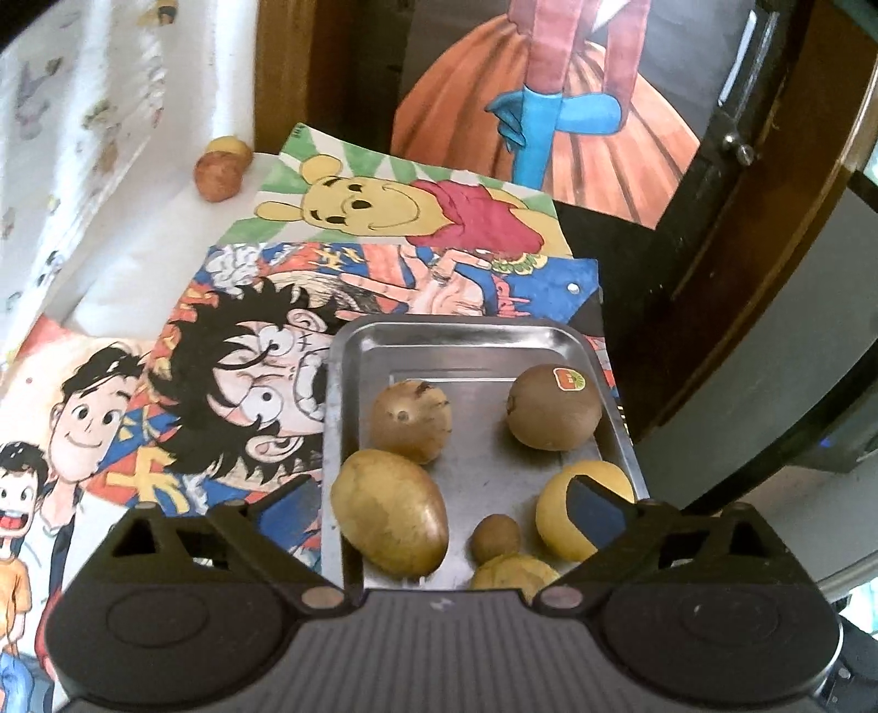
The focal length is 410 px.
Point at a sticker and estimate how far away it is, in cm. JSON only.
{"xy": [568, 379], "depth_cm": 24.2}
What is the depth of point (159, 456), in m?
0.21
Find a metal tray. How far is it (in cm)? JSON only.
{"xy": [483, 474], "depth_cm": 25.0}
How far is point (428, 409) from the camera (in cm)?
22.6
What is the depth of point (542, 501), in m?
0.21
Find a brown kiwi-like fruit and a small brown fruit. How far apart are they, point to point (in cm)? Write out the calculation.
Brown kiwi-like fruit: at (553, 405), depth ≈ 23.8 cm
Small brown fruit: at (410, 419), depth ≈ 22.5 cm
Gap in the image plane ≈ 8.4 cm
Depth gap = 23.8 − 22.5 = 1.3 cm
Total distance = √(gap in the image plane² + depth gap²) = √(8.4² + 1.3²) = 8.5 cm
